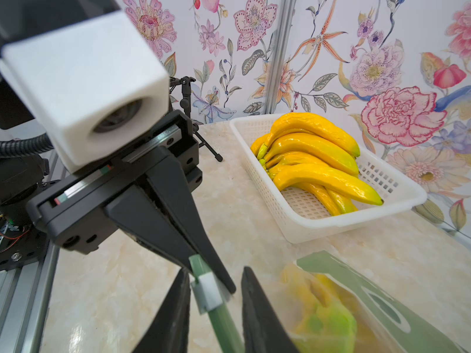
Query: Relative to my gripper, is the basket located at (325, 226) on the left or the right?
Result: right
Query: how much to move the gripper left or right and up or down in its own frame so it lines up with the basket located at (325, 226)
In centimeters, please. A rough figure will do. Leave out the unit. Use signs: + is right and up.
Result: 15, -10
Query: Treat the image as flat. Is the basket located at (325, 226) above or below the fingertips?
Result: above
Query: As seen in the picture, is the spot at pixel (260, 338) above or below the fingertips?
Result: below
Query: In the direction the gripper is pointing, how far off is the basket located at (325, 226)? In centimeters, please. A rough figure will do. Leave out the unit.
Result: 15
